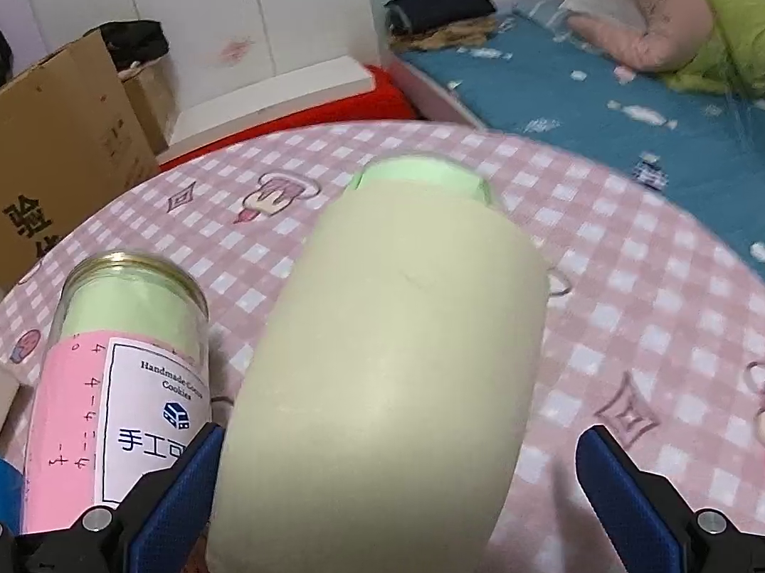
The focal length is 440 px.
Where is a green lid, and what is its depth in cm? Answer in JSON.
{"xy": [418, 168], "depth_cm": 15.0}
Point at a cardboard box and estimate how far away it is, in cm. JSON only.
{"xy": [145, 84], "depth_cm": 94.7}
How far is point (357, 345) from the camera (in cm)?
8.9
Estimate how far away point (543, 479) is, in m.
0.134
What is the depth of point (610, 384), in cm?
15.3
